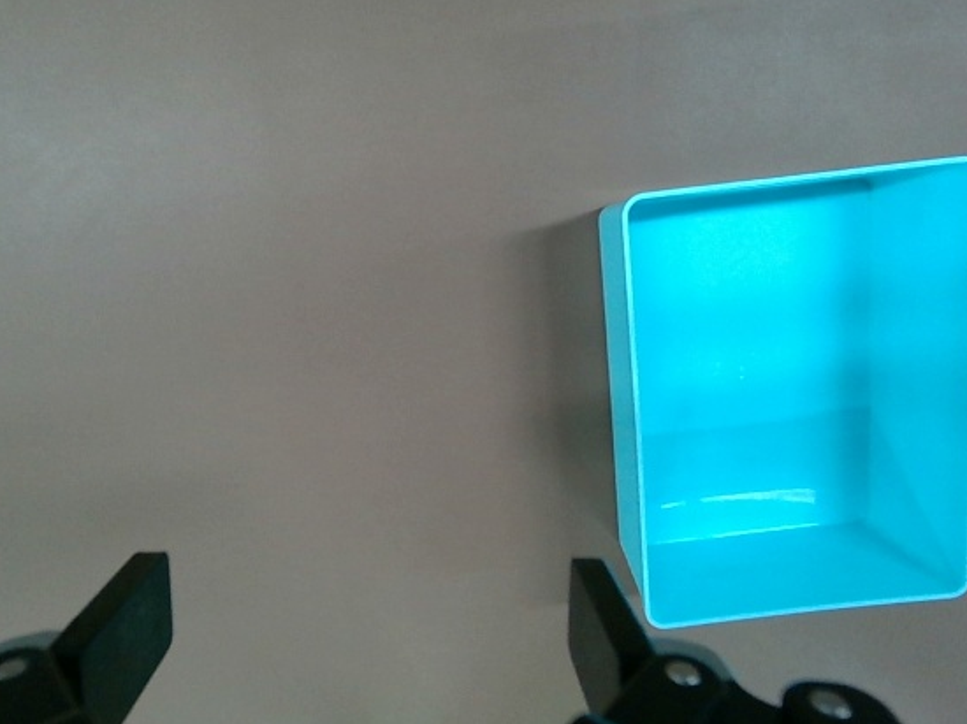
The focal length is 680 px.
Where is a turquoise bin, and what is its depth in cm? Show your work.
Location: (790, 315)
Endpoints: (787, 179), (816, 608)
Size in the image = sqrt((816 - 787)^2 + (608 - 179)^2) = 430 px
True size ≈ 33.5 cm
Depth = focal length * true size / size in the image = 680 * 33.5 / 430 = 53.0 cm
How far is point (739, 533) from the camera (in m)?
0.600
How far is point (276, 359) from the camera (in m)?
0.568
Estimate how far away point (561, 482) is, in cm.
59.1
